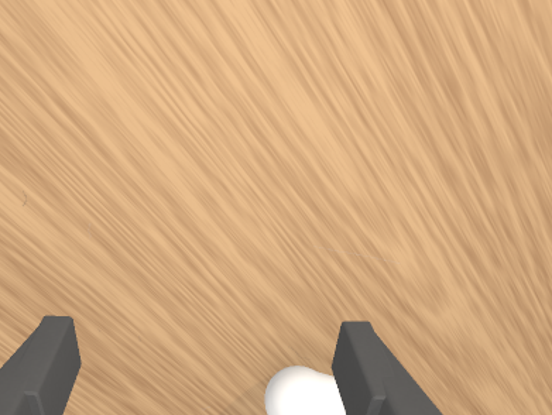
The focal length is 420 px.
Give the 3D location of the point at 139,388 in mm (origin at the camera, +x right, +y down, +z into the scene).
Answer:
(-56, 73, 156)

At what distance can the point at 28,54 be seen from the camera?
10.4 centimetres

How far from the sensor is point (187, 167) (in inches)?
4.79

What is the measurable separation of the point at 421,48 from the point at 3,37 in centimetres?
10.6

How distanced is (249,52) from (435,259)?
89mm

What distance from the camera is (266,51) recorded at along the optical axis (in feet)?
0.369

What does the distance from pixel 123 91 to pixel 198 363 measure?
102 millimetres

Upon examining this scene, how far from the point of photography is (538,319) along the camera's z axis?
162 mm

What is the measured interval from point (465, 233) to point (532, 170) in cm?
2.5

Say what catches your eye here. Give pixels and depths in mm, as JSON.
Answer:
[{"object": "bulb", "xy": [302, 401], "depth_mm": 139}]

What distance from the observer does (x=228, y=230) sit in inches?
5.19

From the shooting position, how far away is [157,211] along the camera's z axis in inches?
4.96

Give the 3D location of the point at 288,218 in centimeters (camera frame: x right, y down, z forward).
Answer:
(0.3, 0.4, 13.3)

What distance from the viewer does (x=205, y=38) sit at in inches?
4.29

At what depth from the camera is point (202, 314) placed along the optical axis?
14.4 centimetres
